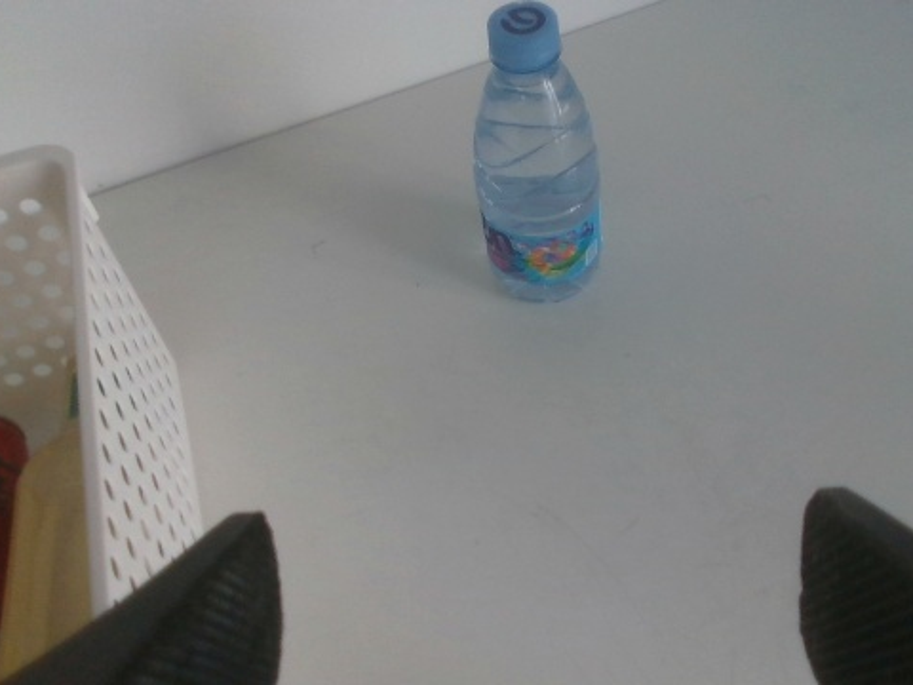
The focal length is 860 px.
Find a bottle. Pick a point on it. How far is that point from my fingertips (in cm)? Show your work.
Where the fingertips would meet: at (550, 566), depth ≈ 11.9 cm
Bottle: at (535, 151), depth ≈ 41.0 cm
Forward = object depth − fingertip depth = 41.0 − 11.9 = 29.1 cm
Right of the fingertips ≈ 0.3 cm
Down from the fingertips ≈ -12.2 cm
Total distance = √(forward² + right² + down²) = √(29.1² + 0.3² + (-12.2)²) = 31.6 cm
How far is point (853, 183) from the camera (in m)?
0.523
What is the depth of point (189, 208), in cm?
57.2
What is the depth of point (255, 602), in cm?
10.7
